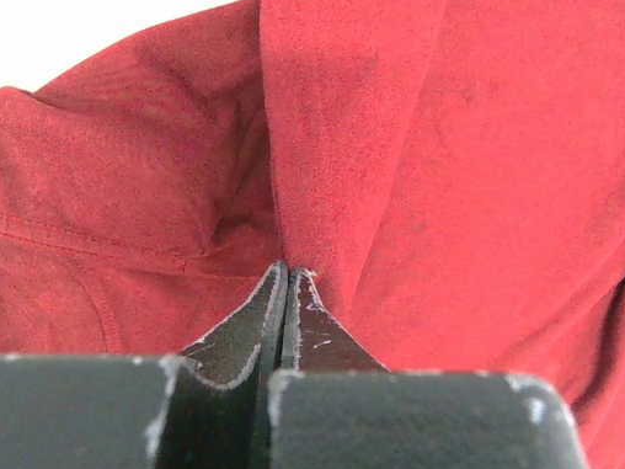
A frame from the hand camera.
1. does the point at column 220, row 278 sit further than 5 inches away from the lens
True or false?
true
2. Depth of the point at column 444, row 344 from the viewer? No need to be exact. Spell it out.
twelve inches
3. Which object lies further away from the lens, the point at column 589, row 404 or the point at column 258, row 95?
the point at column 589, row 404
